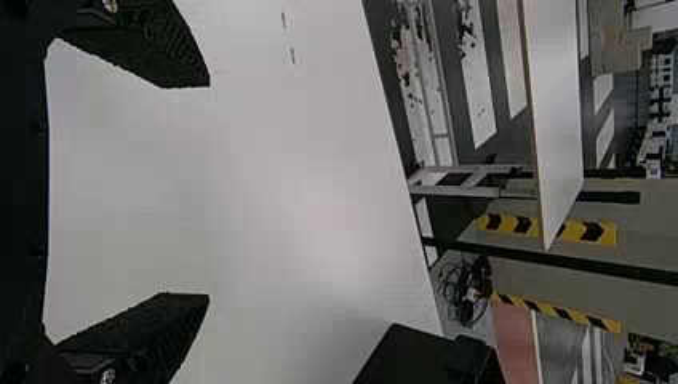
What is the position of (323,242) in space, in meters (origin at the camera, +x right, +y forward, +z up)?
(-0.018, 0.416, -0.062)

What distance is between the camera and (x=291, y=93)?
14.75 inches

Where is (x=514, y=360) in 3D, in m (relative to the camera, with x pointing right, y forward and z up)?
(1.623, 3.192, -1.584)

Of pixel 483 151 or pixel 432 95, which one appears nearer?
pixel 432 95

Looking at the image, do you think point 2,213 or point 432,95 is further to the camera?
point 432,95

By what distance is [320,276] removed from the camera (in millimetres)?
414

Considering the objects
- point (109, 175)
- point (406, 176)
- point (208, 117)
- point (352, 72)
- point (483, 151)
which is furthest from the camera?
point (483, 151)

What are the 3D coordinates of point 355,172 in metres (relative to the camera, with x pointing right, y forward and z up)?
(0.021, 0.450, 0.024)

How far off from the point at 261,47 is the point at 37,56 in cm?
27.9

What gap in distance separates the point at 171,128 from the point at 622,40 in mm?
7102

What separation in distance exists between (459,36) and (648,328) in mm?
2042

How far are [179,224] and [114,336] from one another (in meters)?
0.180

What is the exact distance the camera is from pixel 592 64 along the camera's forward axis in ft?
16.509

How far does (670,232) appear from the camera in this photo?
184.0 centimetres

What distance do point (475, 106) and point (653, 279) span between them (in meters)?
1.477

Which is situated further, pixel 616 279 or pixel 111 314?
pixel 616 279

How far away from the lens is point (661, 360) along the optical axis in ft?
26.932

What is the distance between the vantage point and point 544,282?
2.307 metres

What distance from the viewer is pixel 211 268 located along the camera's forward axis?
1.046 ft

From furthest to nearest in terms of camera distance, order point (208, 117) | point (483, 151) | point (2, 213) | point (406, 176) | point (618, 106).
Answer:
point (618, 106) > point (483, 151) > point (406, 176) > point (208, 117) > point (2, 213)

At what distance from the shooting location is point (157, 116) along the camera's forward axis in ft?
0.923

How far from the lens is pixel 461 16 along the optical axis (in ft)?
7.132

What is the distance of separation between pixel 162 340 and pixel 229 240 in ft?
0.641
